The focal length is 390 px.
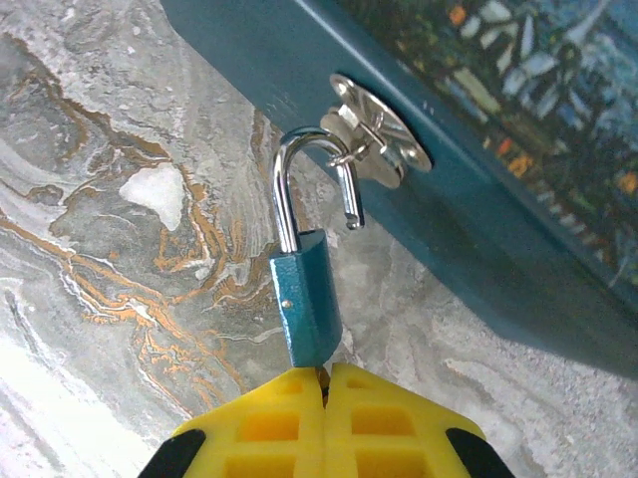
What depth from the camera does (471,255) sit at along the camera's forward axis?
0.092m

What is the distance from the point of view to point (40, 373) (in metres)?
0.115

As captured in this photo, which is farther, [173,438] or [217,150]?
[217,150]

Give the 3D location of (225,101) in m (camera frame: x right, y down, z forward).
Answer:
(-0.031, -0.045, 0.127)

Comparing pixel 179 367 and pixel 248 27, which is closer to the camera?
pixel 248 27

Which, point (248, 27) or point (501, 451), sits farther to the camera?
point (501, 451)

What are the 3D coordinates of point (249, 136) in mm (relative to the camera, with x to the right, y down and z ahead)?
(-23, -33, 127)

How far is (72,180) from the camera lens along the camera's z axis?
0.396 feet

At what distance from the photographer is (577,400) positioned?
0.133 metres

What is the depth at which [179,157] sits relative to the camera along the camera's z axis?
0.125 m

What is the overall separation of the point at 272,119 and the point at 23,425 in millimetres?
118

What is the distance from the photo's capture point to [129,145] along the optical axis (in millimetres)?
123

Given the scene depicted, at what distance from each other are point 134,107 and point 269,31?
0.229 feet

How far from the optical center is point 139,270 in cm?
12.1

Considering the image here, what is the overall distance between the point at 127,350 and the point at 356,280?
7.4 cm

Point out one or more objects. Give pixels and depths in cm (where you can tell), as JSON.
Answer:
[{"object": "tin", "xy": [469, 199]}, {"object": "padlock", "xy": [306, 304], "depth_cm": 7.9}, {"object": "little silver hasp", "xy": [384, 139], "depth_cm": 7.4}]

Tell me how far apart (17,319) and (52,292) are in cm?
1.2

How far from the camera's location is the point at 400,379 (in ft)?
0.418
